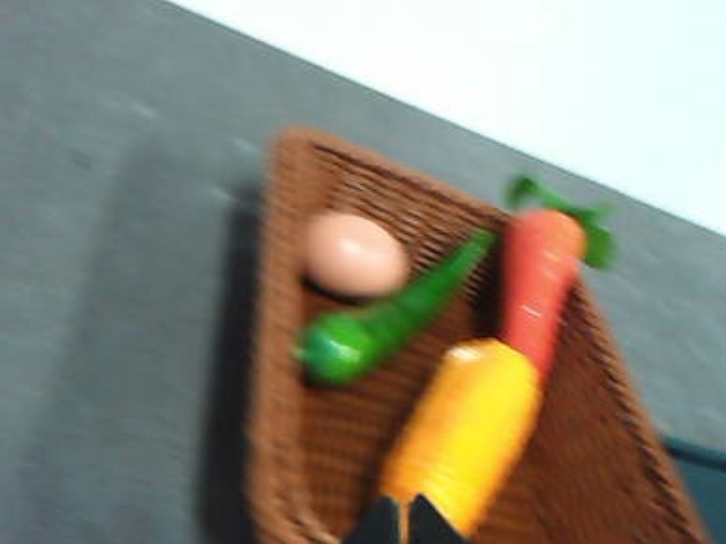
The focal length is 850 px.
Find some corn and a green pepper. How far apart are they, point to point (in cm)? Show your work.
Corn: pixel (466, 436), depth ≈ 33.8 cm
Green pepper: pixel (381, 323), depth ≈ 39.9 cm
Gap across the image ≈ 5.6 cm
Depth gap = 39.9 − 33.8 = 6.1 cm
Total distance = √(gap across the image² + depth gap²) = √(5.6² + 6.1²) = 8.3 cm
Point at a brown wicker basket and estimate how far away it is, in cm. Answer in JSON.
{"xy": [635, 528], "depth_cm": 36.7}
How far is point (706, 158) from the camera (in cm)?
88.4
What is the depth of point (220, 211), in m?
0.49
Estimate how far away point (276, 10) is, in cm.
71.4
